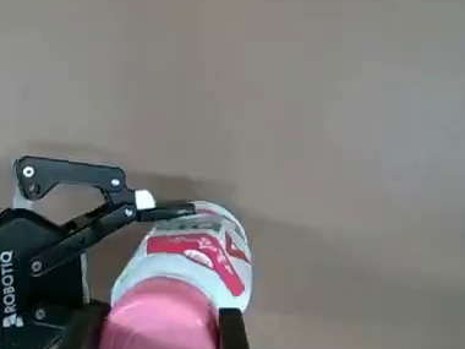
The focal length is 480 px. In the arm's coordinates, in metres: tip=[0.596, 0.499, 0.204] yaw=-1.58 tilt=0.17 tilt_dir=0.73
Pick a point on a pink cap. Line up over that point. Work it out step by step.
Pink cap: pixel (158, 347)
Where the gripper would land: (161, 327)
Gap right in the picture ≈ 0.003 m
Gap up in the picture ≈ 0.001 m
Picture right, in the arm's axes = (cos(yaw), sin(yaw)) = (cos(-1.58), sin(-1.58)) = (-0.009, -1.000)
Picture up, in the arm's axes = (-sin(yaw), cos(yaw)) = (1.000, -0.009)
Move = gap right × picture right + gap up × picture up = 0.003 × (-0.009, -1.000) + 0.001 × (1.000, -0.009) = (0.001, -0.003) m
New position = tip + move = (0.596, 0.499) + (0.001, -0.003) = (0.597, 0.496) m
Distance to move = √(0.001² + (-0.003)²) = 0.003 m
Lined up before moving (within 0.02 m)? 0.003 < 0.02, so yes
